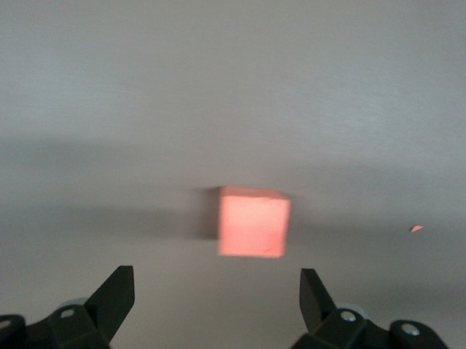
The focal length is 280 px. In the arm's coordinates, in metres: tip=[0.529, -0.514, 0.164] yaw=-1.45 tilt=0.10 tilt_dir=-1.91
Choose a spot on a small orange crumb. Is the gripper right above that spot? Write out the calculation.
Small orange crumb: pixel (415, 229)
Spot straight below the gripper: (214, 214)
Error right in the image ≈ 0.244 m
Error up in the image ≈ -0.030 m
Image right, in the arm's axes = (cos(yaw), sin(yaw)) = (cos(-1.45), sin(-1.45)) = (0.121, -0.993)
Image up, in the arm's axes = (-sin(yaw), cos(yaw)) = (0.993, 0.121)
Move = error right × image right + error up × image up = 0.244 × (0.121, -0.993) + (-0.030) × (0.993, 0.121) = (0.000, -0.246) m
Goal = tip + move = (0.529, -0.514) + (0.000, -0.246) = (0.529, -0.760) m
Distance to move = √(0.000² + (-0.246)²) = 0.246 m
Lined up (within 0.02 m)? 0.246 ≥ 0.02, so no
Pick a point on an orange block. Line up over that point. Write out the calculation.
Orange block: pixel (254, 223)
Spot straight below the gripper: (214, 214)
Error right in the image ≈ 0.038 m
Error up in the image ≈ 0.005 m (measured in the arm's xy plane; from this camera angle, the point appears below the landing spot)
Image right, in the arm's axes = (cos(yaw), sin(yaw)) = (cos(-1.45), sin(-1.45)) = (0.121, -0.993)
Image up, in the arm's axes = (-sin(yaw), cos(yaw)) = (0.993, 0.121)
Move = error right × image right + error up × image up = 0.038 × (0.121, -0.993) + 0.005 × (0.993, 0.121) = (0.010, -0.037) m
Goal = tip + move = (0.529, -0.514) + (0.010, -0.037) = (0.539, -0.551) m
Distance to move = √(0.010² + (-0.037)²) = 0.038 m
Lined up before the move (within 0.02 m)? 0.038 ≥ 0.02, so no
